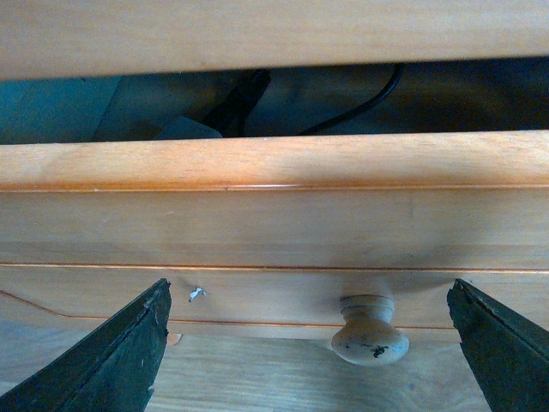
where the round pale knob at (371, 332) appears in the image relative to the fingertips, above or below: Below.
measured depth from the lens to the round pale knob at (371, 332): 10.0 centimetres.
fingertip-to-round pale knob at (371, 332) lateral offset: 2.0 centimetres to the right.
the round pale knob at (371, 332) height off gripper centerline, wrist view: 1.1 centimetres down.
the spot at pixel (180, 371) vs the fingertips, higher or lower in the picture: Lower.
